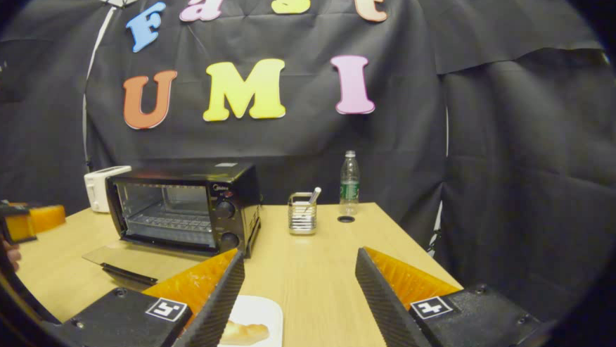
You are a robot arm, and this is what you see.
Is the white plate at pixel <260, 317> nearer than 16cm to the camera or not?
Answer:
No.
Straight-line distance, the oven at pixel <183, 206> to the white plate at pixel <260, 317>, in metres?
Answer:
About 0.482m.
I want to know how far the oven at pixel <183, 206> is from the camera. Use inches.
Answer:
About 24.1in.
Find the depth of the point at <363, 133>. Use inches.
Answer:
About 36.5in.
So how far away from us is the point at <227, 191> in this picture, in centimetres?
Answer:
About 41.2cm.
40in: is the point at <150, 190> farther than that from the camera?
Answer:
No.
